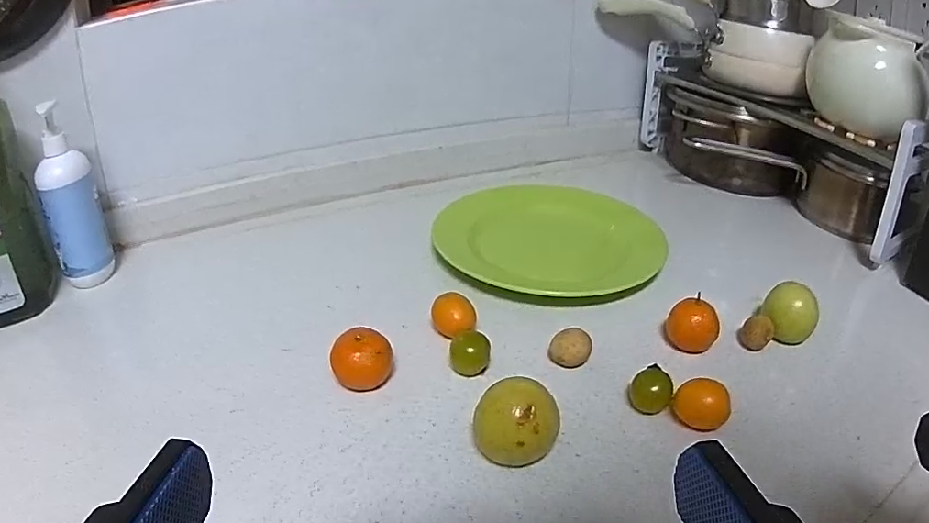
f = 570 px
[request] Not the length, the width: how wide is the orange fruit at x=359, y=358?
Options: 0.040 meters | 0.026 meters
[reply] 0.040 meters
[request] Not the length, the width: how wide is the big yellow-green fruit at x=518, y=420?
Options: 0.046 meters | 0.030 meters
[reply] 0.046 meters
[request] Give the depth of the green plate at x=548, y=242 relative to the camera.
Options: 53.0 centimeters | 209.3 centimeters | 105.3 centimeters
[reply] 53.0 centimeters
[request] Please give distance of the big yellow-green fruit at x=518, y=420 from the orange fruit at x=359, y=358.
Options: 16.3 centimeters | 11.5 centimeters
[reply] 11.5 centimeters
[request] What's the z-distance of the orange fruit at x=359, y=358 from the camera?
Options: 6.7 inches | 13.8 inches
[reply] 13.8 inches
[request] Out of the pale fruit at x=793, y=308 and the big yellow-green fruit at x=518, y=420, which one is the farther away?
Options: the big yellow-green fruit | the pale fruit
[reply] the pale fruit
